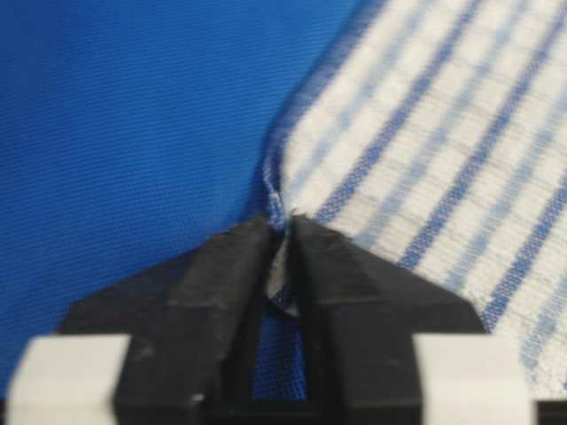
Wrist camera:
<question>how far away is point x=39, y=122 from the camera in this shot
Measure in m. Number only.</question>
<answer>0.174</answer>
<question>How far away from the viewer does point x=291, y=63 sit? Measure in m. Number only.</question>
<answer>0.180</answer>
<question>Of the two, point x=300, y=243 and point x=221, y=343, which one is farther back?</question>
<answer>point x=300, y=243</answer>
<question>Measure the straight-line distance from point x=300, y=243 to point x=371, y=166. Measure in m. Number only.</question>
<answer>0.050</answer>
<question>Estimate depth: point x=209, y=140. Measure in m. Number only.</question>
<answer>0.172</answer>
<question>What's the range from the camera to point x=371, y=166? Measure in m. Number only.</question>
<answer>0.167</answer>
